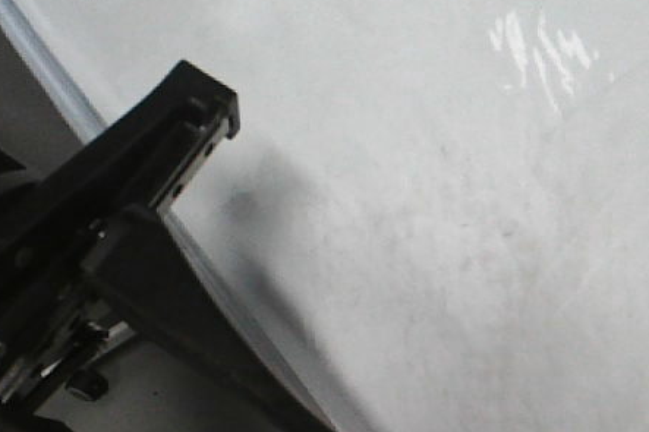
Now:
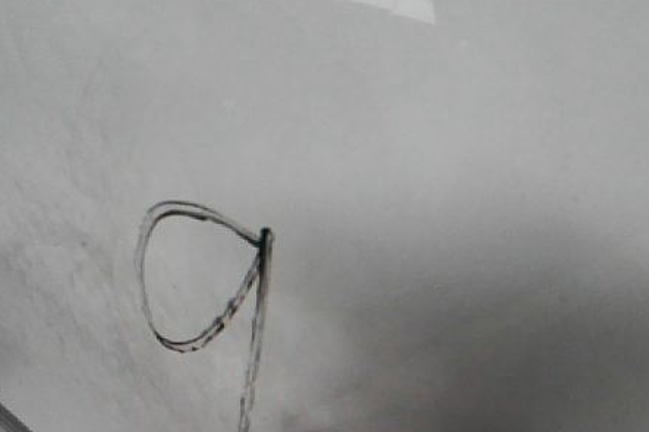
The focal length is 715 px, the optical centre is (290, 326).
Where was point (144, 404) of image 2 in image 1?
[502, 421]
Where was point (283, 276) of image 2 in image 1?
out of view
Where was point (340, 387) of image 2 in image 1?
out of view
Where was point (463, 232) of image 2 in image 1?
out of view
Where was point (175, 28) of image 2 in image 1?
out of view
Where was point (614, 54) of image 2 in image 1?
out of view
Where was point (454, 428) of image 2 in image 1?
out of view
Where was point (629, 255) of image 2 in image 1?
out of view
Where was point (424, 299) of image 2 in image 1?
out of view
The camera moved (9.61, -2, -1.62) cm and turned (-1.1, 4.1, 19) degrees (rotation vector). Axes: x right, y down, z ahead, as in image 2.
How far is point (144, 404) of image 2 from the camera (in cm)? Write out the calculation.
In image 1: (502, 421)
Lens distortion: small
Without the rotation = (502, 421) rotated by (1.1, -4.1, -19) degrees = (465, 341)
Parallax in x = 465 - 144 = 321 px
Pixels from centre = 465 - 290 = 175 px
Depth = (focal length * move right - pixels from centre * move ahead) / parallax = (715 * 9.61 - 175 * (-1.62)) / 321 = (6871.15 - (-283.5)) / 321 = 7154.65 / 321 = 22.3 cm
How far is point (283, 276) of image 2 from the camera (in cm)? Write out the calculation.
In image 1: out of view, so can't triangulate
Depth: about 17.2 cm
